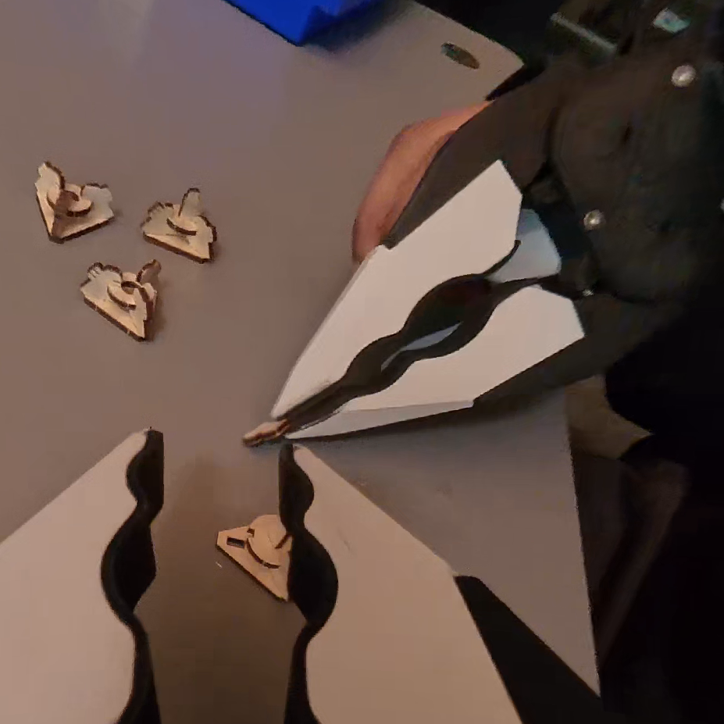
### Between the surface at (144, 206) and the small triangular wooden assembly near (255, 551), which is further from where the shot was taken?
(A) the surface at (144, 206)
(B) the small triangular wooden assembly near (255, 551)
(A)

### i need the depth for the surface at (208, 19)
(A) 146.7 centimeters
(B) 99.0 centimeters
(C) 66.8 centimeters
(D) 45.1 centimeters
(D)

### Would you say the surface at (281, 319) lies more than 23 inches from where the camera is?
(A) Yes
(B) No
(B)

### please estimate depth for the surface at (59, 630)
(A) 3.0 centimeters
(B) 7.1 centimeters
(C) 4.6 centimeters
(B)

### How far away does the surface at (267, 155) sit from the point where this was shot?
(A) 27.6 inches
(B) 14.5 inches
(B)

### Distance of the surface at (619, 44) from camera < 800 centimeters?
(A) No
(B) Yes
(B)

